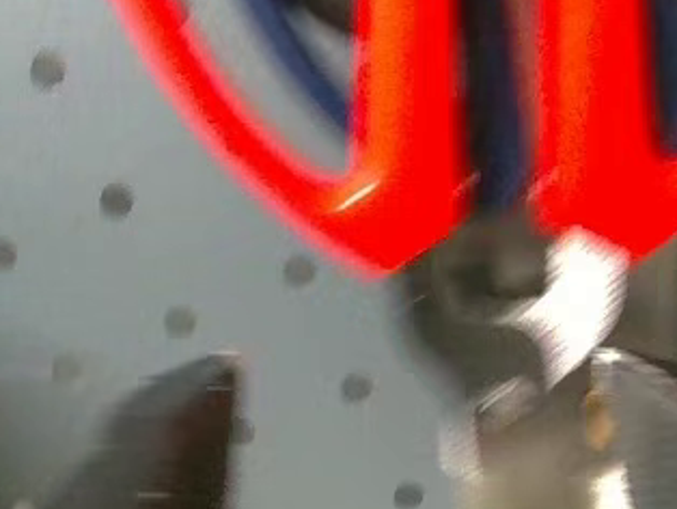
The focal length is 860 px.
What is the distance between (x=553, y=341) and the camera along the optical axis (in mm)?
111

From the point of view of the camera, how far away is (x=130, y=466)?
0.249ft

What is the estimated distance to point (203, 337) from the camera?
0.560 feet

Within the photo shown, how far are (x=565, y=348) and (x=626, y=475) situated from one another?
20 millimetres

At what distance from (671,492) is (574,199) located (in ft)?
0.111

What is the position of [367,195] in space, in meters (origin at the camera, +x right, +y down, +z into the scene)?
(0.003, -0.007, 0.099)

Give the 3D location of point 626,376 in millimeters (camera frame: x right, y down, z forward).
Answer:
(32, 14, 94)

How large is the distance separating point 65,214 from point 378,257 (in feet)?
0.281

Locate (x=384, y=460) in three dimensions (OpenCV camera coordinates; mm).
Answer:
(10, 44, 177)

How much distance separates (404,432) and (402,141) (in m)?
0.094

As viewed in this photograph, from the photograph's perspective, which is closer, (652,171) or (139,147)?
(652,171)

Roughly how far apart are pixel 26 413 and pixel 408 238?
0.112 metres

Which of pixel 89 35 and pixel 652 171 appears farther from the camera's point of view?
pixel 89 35

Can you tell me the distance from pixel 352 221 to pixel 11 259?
96 mm

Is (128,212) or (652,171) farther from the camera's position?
(128,212)

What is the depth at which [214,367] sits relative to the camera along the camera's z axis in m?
0.094

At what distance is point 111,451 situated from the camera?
0.079 m

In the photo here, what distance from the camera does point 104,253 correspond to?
168 millimetres

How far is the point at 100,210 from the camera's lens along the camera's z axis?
16.6 cm

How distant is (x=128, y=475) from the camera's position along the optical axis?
0.075m

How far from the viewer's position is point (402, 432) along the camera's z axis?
0.174 meters
